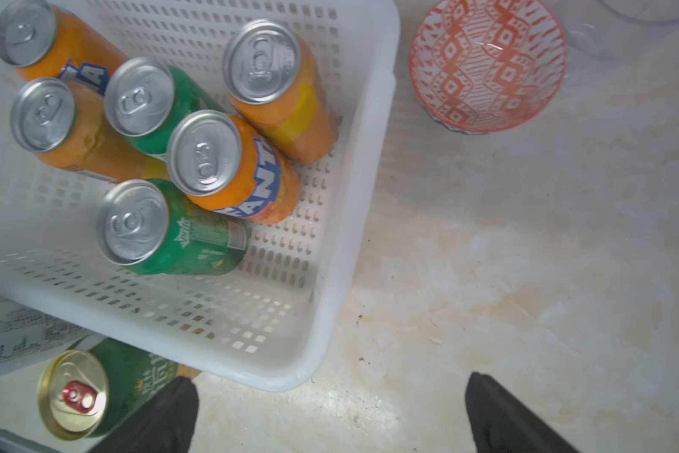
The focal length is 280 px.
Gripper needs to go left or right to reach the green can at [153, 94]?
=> Left, as far as I can tell.
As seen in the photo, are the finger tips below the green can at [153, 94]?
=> Yes.
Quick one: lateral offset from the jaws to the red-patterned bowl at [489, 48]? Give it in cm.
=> Looks like 14.0 cm right.
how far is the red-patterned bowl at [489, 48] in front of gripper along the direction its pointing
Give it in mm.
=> 233 mm in the pointing direction.
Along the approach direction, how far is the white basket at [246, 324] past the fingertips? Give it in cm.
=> 9.8 cm or so.
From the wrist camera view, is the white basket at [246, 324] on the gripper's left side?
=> Yes.
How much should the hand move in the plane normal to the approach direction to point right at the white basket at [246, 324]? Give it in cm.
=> Move the gripper 6.8 cm left and 8.1 cm down.
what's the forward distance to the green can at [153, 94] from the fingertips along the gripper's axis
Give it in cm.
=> 14.4 cm from the fingertips.
